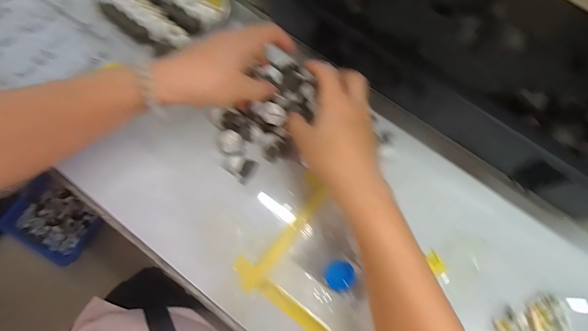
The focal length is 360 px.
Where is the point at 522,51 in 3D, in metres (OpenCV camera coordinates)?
(0.265, -0.132, 0.412)

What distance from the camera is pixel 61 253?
105.9 cm

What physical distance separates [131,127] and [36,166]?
0.10 m

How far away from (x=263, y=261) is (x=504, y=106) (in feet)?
0.99

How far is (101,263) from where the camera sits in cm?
105.1

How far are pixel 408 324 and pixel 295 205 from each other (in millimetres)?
162

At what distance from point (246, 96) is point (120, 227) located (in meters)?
0.19

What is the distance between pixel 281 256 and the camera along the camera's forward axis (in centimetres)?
36.3

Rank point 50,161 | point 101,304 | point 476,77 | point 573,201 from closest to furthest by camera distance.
point 50,161 → point 573,201 → point 476,77 → point 101,304

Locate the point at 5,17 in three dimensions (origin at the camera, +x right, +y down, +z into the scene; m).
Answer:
(-0.338, -0.173, 0.416)

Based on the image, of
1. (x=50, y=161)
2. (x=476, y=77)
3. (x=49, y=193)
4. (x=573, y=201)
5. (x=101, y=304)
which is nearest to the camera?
(x=50, y=161)

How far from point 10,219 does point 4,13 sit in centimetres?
90.7

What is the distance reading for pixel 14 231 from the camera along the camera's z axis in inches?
40.29

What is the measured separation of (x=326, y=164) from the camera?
0.30 m

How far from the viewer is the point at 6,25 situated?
41.4 centimetres

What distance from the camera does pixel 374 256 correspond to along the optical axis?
11.12 inches

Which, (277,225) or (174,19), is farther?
(174,19)

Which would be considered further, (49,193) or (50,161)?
(49,193)

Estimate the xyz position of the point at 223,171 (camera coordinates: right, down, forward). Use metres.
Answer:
(-0.076, 0.006, 0.385)

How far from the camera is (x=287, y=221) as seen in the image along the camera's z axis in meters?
0.38

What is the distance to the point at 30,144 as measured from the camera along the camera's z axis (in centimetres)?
26.2

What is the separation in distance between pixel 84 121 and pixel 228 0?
0.776ft

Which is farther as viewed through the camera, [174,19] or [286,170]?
[174,19]
